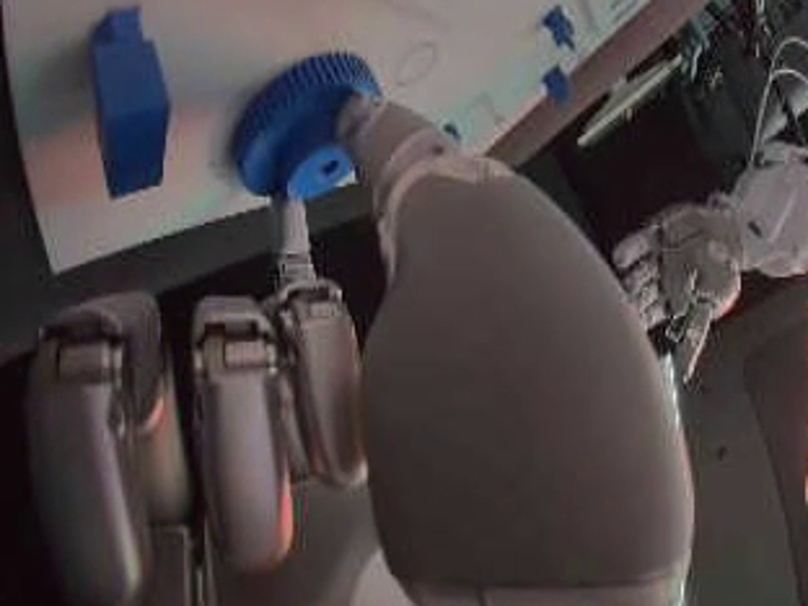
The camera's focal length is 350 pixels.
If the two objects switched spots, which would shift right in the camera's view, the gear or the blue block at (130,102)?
the blue block
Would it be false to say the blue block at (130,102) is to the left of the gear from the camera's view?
no
